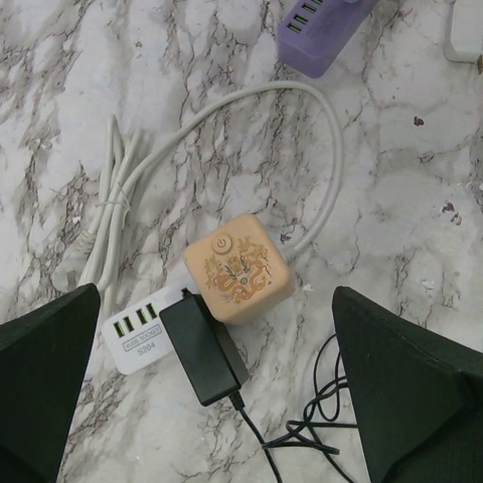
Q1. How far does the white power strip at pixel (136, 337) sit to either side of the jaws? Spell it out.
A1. Left three inches

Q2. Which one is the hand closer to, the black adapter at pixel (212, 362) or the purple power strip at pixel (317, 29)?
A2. The black adapter

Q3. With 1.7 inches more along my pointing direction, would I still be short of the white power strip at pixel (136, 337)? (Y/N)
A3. Y

